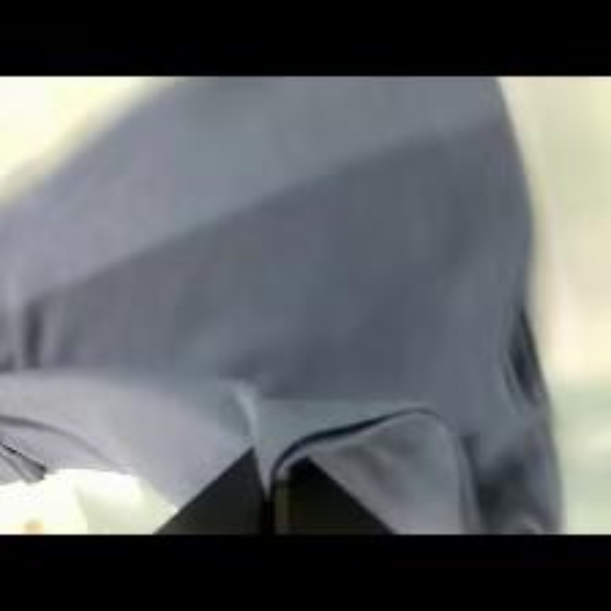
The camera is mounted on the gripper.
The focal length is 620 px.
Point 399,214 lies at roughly 20.9 cm from the camera.
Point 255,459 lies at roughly 17.7 cm from the camera.
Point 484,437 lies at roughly 22.0 cm from the camera.
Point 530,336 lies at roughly 19.4 cm from the camera.
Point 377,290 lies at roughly 22.6 cm from the camera.
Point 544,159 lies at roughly 17.1 cm from the camera.
